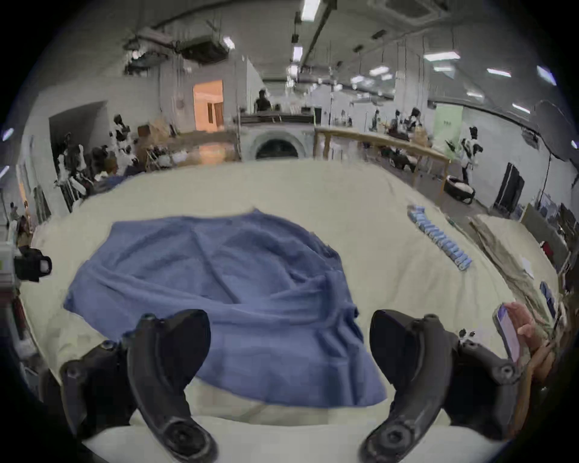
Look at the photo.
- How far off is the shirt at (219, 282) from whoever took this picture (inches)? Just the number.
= 9.4
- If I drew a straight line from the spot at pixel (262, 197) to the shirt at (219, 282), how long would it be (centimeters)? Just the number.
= 32.5
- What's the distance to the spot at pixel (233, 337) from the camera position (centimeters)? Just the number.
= 17.8
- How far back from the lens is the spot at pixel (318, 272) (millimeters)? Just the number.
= 253
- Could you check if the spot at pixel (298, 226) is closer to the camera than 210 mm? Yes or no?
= No
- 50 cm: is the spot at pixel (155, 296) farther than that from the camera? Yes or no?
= No
